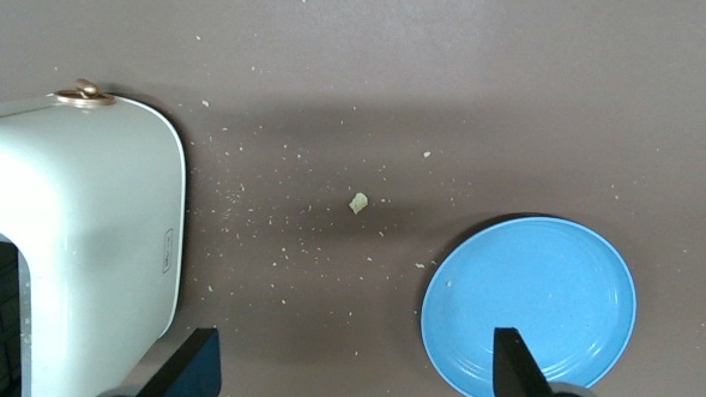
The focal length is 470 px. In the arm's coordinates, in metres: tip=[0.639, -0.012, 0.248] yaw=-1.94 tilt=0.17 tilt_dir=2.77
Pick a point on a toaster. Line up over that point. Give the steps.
Toaster: at (85, 253)
Going straight down, the gripper lands at: (375, 157)
Error right in the picture: about -0.167 m
Error up in the picture: about -0.016 m
Picture right, in the arm's axes = (cos(yaw), sin(yaw)) = (cos(-1.94), sin(-1.94)) = (-0.361, -0.933)
Picture up, in the arm's axes = (-sin(yaw), cos(yaw)) = (0.933, -0.361)
Move = error right * picture right + error up * picture up = -0.167 * (-0.361, -0.933) + (-0.016) * (0.933, -0.361) = (0.045, 0.162) m
Target = tip + move = (0.639, -0.012) + (0.045, 0.162) = (0.684, 0.150) m
Distance to move = sqrt(0.045^2 + 0.162^2) = 0.168 m
Already lined up (within 0.02 m)? 0.168 >= 0.02, so no
